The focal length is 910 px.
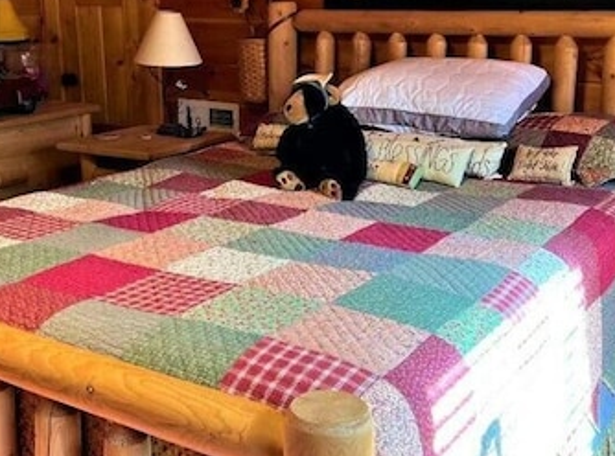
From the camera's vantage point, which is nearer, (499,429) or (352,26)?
(499,429)

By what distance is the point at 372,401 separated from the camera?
1.27 metres

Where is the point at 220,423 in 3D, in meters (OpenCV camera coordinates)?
(-0.11, 0.25, 1.17)

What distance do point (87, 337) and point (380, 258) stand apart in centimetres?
65

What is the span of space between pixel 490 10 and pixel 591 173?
2.62ft

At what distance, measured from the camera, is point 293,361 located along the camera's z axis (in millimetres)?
1354

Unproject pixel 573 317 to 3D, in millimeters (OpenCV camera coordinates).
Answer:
(537, 178, 1888)

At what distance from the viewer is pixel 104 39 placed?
4.02 m

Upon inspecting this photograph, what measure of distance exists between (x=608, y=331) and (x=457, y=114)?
83 cm

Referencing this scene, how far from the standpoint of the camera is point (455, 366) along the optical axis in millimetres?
1435

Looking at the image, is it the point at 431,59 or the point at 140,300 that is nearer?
the point at 140,300

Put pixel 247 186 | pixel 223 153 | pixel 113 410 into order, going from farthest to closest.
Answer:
pixel 223 153 > pixel 247 186 > pixel 113 410

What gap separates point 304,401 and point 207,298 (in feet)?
1.84

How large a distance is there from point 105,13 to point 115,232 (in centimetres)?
218

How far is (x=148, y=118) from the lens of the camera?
13.0 ft

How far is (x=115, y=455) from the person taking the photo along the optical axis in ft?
4.29

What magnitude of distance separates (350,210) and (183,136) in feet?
4.27

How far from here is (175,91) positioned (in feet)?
12.9

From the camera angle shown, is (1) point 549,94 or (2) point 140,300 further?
(1) point 549,94

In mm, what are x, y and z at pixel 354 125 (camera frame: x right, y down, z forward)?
(130, -285, 2529)

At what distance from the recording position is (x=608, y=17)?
109 inches

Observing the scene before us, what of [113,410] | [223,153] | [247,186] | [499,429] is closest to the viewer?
[113,410]

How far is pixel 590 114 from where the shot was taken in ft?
9.08
